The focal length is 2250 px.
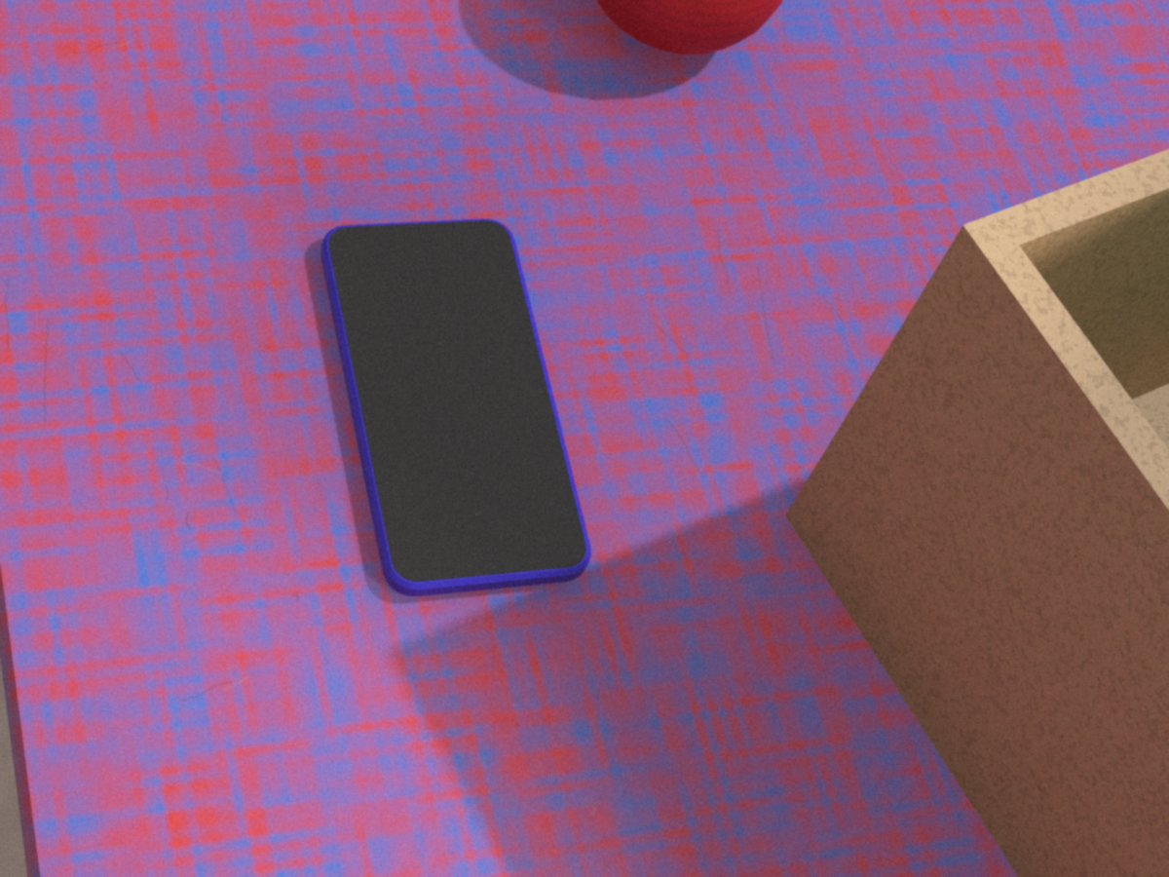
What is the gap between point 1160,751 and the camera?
64.0 centimetres

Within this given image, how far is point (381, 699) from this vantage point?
0.71 meters

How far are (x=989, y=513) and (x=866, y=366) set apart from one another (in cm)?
15.6

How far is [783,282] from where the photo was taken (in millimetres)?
832

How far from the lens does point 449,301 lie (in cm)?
78.3

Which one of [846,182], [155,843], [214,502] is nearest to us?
[155,843]

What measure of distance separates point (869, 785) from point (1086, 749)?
8.6 centimetres

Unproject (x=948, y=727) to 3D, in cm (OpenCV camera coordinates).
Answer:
(11.9, 9.4, 73.3)

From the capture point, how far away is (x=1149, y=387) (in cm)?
83.4

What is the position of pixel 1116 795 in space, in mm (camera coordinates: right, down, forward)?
(157, 105, 665)

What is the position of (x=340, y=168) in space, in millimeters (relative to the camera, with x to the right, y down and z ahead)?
(-88, -98, 813)

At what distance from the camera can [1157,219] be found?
0.68 meters

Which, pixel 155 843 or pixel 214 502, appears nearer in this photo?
pixel 155 843

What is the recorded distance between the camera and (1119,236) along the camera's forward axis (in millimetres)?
676

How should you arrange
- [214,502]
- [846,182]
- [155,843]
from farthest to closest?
[846,182] → [214,502] → [155,843]

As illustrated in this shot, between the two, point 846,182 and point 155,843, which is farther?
point 846,182

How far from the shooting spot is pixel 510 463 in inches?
29.71

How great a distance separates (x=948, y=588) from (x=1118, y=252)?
0.381 feet

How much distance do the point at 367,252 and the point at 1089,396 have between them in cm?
27.9

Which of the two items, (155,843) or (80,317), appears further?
(80,317)

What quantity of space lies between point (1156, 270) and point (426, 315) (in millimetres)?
245

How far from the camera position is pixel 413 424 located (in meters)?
0.75

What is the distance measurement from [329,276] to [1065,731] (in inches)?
11.50
